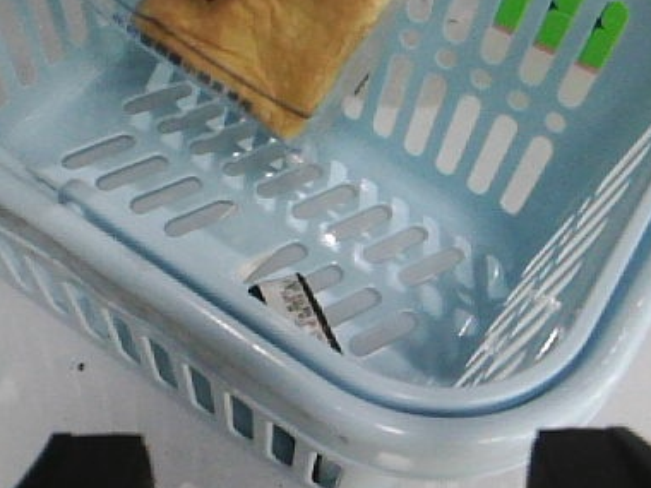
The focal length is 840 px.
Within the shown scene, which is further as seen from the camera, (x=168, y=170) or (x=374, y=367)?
(x=168, y=170)

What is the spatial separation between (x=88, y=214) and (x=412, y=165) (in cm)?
25.5

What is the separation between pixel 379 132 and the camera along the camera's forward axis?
17.29 inches

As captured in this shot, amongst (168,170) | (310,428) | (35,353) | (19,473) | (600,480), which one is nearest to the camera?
(600,480)

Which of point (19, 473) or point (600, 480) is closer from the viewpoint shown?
point (600, 480)

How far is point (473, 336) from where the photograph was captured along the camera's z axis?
1.339 feet

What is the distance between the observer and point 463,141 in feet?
1.346

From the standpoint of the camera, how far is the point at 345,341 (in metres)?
0.398

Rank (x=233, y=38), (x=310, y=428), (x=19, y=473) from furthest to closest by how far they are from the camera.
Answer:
(x=19, y=473), (x=233, y=38), (x=310, y=428)

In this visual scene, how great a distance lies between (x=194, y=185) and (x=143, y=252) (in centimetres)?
23.2

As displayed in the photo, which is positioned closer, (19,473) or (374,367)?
(19,473)

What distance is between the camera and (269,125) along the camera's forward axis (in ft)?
1.089

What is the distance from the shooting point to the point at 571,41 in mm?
344

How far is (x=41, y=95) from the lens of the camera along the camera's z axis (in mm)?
441

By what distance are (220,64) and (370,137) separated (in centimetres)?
13.7

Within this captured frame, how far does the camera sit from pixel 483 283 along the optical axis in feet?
1.400

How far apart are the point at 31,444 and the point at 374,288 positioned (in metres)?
0.172

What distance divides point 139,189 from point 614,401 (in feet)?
0.843

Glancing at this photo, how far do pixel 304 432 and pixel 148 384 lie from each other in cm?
19.8

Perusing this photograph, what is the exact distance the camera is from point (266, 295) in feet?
1.129

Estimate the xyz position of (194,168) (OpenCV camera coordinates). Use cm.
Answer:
(-6.9, -3.9, 44.2)

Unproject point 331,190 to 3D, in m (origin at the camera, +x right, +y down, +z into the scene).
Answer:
(0.003, -0.028, 0.445)

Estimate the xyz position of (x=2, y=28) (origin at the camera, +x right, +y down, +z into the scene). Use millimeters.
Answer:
(-150, -100, 395)
